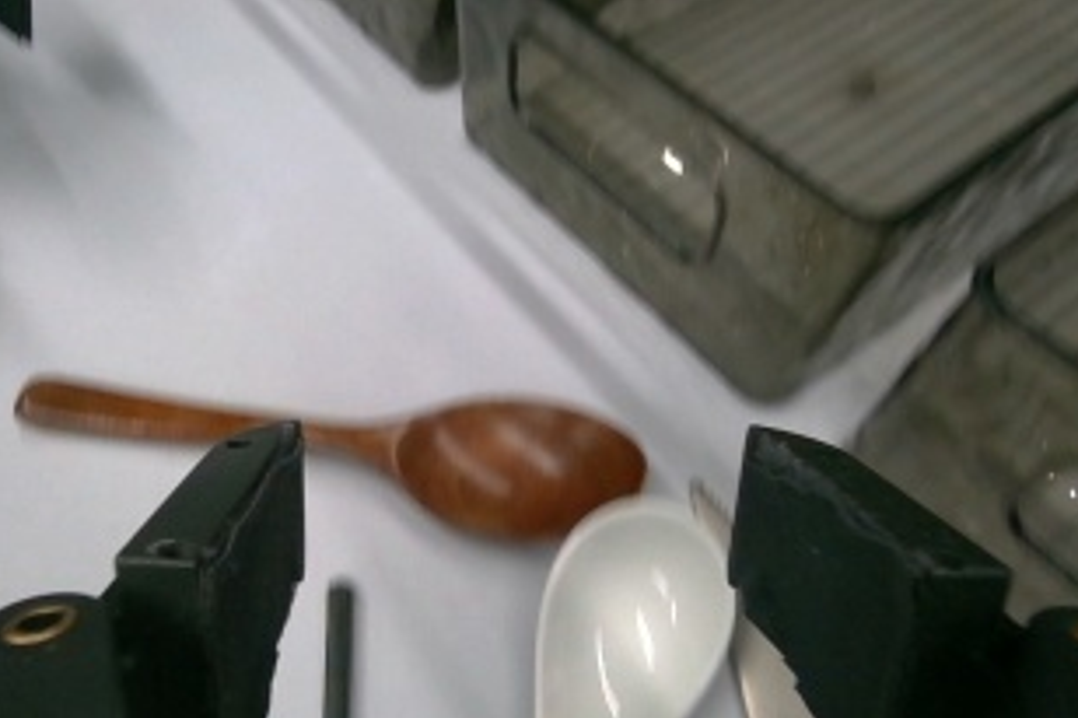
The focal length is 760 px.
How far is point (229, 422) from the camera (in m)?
0.215
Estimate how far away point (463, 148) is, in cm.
27.3
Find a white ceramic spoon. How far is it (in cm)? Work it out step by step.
Position in the image: (638, 600)
Edge pixels: (536, 661), (713, 678)
Apparent span = √((713 − 536)² + (678 − 661)²) = 178 px
Physical span ≈ 3.9 cm
Distance = focal length × physical span ÷ apparent span = 760 × 3.9 ÷ 178 = 16.7 cm
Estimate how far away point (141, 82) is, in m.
0.309
